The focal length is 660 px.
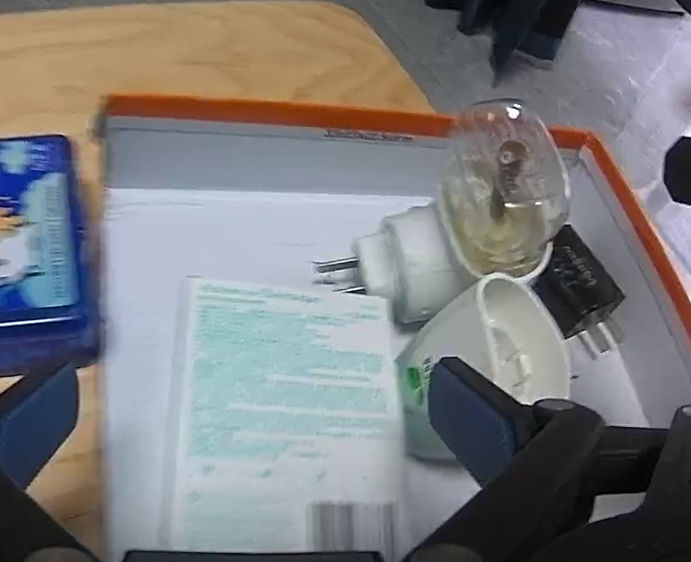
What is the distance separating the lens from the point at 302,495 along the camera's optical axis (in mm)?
179

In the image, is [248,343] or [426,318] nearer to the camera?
[248,343]

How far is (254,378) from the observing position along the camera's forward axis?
0.197 m

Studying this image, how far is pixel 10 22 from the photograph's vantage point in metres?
0.315

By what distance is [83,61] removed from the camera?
31.2 cm

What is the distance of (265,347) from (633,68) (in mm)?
1496

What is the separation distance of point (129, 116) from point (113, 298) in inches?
2.76

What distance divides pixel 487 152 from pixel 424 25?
43.85 inches

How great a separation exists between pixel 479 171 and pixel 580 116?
3.612ft

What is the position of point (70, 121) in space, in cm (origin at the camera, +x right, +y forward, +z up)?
(-12.9, 28.3, 7.4)

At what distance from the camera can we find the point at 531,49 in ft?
3.847

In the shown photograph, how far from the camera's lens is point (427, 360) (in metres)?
0.208

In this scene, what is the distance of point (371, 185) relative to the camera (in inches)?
11.68

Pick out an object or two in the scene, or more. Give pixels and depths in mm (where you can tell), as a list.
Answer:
- white plastic cup-like shell [510, 348]
- orange-rimmed box [646, 239]: 275 mm
- white printed carton [286, 410]: 194 mm
- clear glass bulb [501, 198]

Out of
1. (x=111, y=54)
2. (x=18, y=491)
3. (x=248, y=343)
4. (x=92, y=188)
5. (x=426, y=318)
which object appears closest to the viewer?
(x=18, y=491)

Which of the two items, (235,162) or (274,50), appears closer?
(235,162)

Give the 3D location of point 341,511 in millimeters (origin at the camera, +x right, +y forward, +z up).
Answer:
(0, 180, -66)

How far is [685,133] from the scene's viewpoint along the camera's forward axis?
51.42 inches
